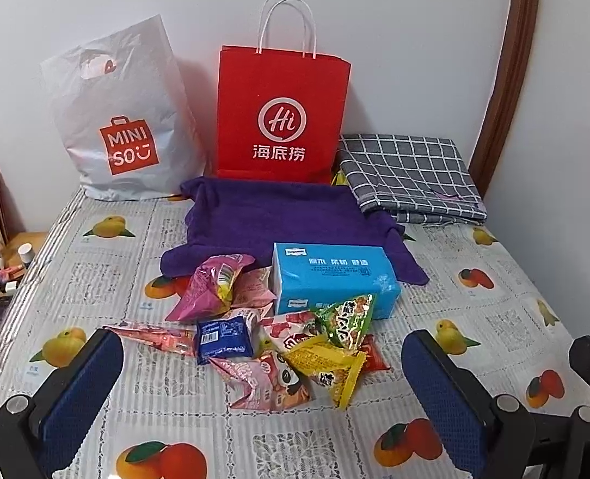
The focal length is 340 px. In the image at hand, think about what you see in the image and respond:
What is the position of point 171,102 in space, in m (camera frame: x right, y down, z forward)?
(-0.195, -0.221, 0.479)

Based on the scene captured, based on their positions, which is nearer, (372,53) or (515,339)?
(515,339)

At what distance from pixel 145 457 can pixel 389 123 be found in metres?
0.773

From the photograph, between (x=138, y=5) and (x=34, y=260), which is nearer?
(x=34, y=260)

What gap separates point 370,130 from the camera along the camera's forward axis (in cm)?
73.6

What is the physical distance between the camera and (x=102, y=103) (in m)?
0.435

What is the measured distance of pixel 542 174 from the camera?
638 mm

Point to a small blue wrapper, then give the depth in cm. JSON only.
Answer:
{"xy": [226, 338], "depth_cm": 34.2}

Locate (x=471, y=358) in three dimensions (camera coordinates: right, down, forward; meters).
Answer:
(0.241, 0.160, 0.388)

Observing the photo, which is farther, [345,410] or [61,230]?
[61,230]

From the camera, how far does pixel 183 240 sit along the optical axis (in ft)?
1.634

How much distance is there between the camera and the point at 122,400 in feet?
0.915

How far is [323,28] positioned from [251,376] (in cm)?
62.3

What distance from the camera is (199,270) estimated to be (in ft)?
1.230

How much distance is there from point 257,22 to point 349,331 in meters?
0.561

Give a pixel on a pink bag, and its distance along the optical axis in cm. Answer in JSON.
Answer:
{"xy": [212, 286], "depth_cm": 36.7}

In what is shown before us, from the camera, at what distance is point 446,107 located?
728mm

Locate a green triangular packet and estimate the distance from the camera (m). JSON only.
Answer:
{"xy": [348, 319], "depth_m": 0.356}

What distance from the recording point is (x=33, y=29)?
1.372 ft

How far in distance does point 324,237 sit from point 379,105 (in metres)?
0.361
